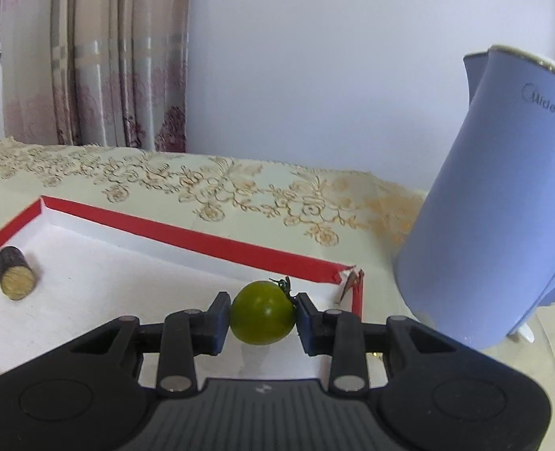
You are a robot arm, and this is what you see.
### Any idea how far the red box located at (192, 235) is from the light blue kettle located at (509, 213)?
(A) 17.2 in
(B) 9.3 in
(B)

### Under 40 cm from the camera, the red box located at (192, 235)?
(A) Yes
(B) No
(A)

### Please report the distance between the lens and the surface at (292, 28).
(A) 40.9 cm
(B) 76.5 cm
(B)

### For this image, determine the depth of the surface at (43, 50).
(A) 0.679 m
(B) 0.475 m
(B)

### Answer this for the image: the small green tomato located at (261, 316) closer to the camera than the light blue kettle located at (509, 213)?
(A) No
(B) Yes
(B)

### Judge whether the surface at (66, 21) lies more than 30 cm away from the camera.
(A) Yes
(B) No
(A)

